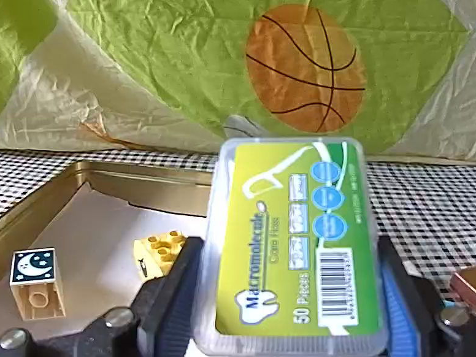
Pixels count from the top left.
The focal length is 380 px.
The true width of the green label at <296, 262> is 0.042 m.
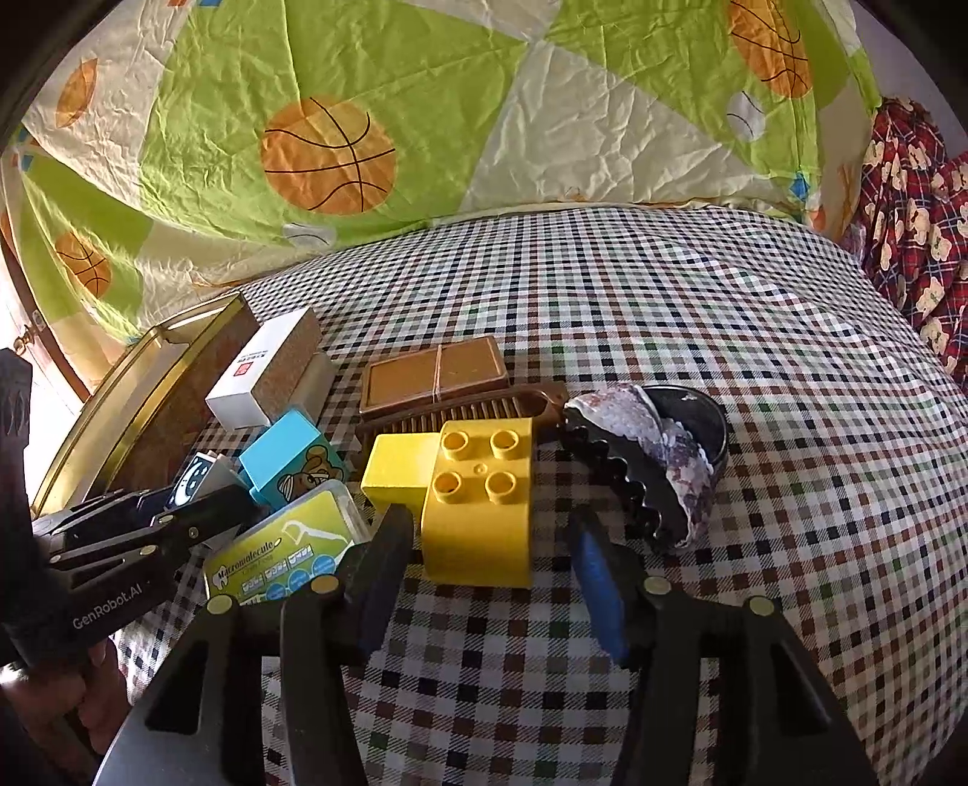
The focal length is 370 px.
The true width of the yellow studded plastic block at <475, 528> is 0.031 m.
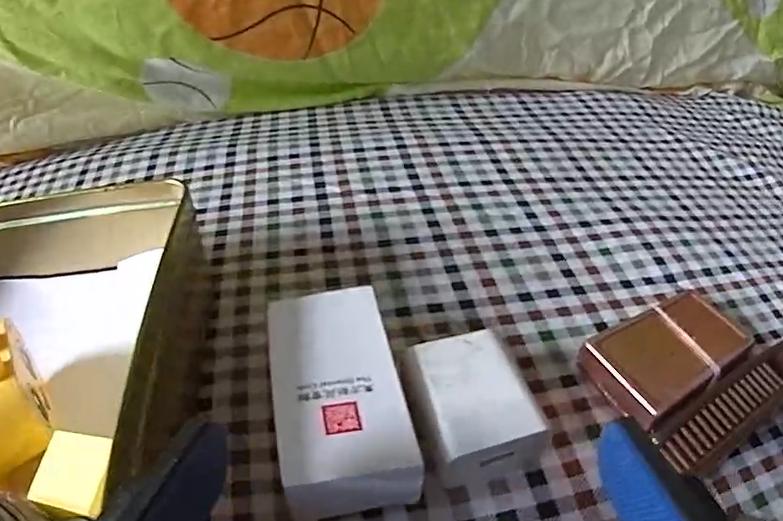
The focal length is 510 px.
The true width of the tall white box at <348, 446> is 0.039 m.
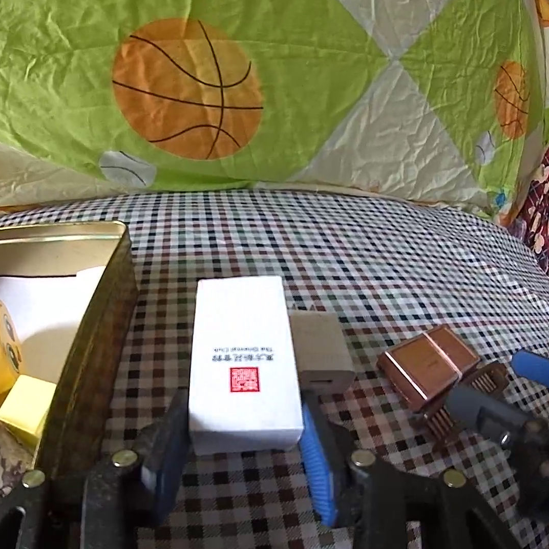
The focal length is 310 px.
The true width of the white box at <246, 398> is 0.040 m.
